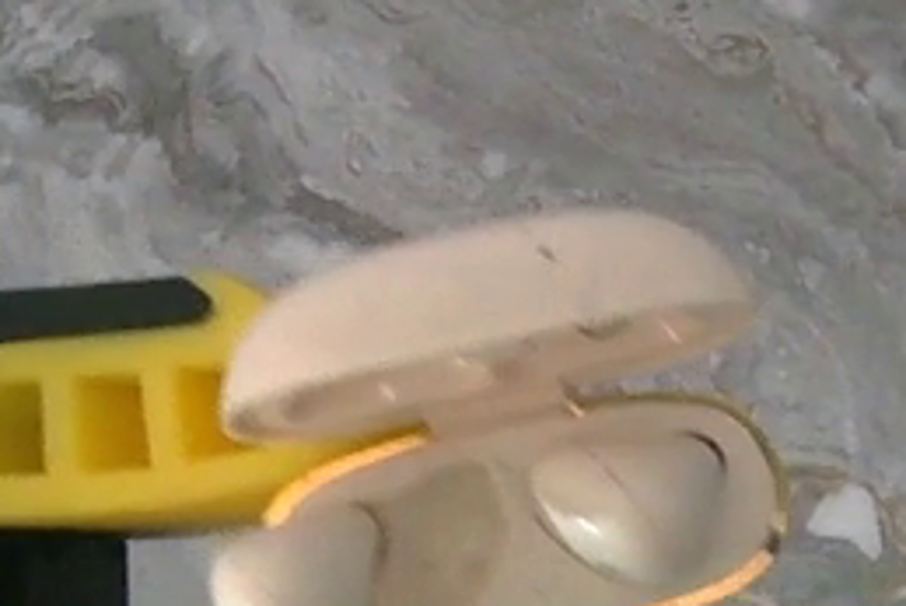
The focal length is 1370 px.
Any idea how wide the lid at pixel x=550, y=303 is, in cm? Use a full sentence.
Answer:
The lid at pixel x=550, y=303 is roughly 1.6cm across.
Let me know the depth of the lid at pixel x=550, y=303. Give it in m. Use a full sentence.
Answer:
In camera coordinates, the lid at pixel x=550, y=303 has a depth of 0.127m.
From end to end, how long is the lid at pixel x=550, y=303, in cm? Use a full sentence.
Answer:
The object referred to as the lid at pixel x=550, y=303 is roughly 4.9cm long.
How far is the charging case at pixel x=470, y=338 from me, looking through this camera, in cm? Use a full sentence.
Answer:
Seen from the camera, the charging case at pixel x=470, y=338 lies at a depth of 12.6cm.
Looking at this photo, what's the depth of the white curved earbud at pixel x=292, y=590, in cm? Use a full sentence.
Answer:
The camera sees the white curved earbud at pixel x=292, y=590 at a depth of 12.6cm.
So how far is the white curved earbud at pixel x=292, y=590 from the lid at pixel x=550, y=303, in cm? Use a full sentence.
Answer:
The distance separating the white curved earbud at pixel x=292, y=590 and the lid at pixel x=550, y=303 is roughly 3.6cm.
